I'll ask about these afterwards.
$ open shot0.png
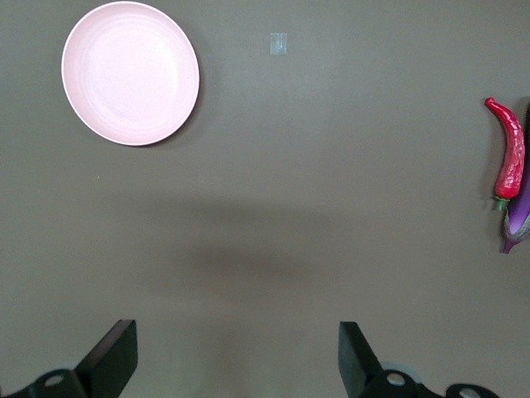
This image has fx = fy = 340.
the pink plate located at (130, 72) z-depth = 508 mm.
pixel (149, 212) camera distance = 557 mm.
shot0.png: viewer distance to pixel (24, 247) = 567 mm.
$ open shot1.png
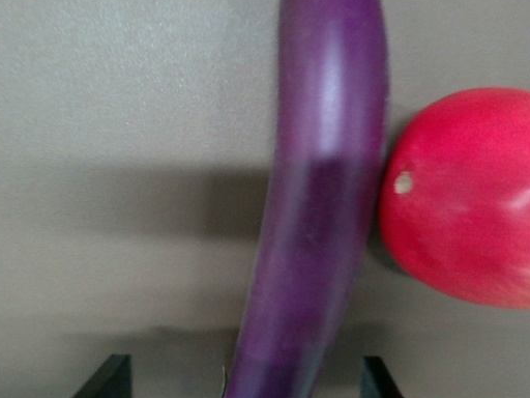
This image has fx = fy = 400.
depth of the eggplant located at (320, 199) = 133 mm.
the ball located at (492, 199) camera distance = 114 mm.
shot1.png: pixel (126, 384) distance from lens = 145 mm.
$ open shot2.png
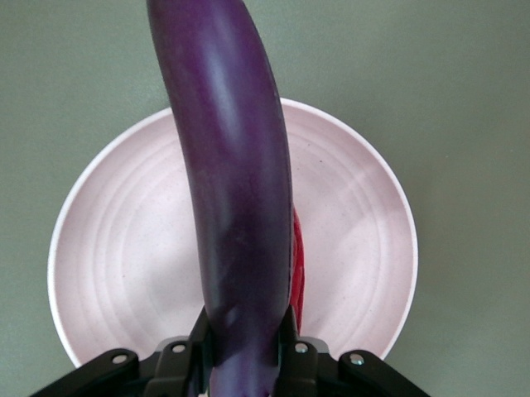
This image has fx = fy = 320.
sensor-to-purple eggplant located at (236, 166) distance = 102 mm.
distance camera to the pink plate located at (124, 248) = 180 mm.
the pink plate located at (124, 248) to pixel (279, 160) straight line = 118 mm.
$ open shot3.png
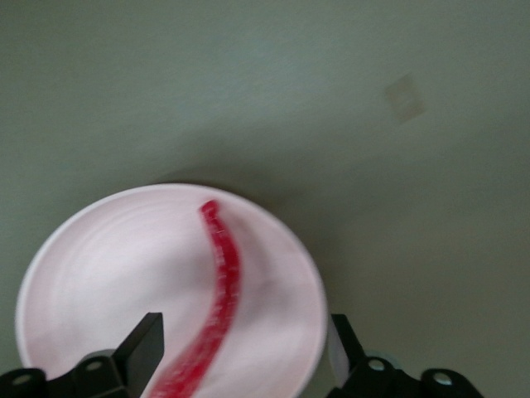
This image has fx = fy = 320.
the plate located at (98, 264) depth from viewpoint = 219 mm.
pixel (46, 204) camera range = 213 mm.
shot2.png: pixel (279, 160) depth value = 109 mm.
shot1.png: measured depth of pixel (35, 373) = 174 mm.
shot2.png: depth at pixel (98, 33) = 164 mm.
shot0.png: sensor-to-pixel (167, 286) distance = 583 mm.
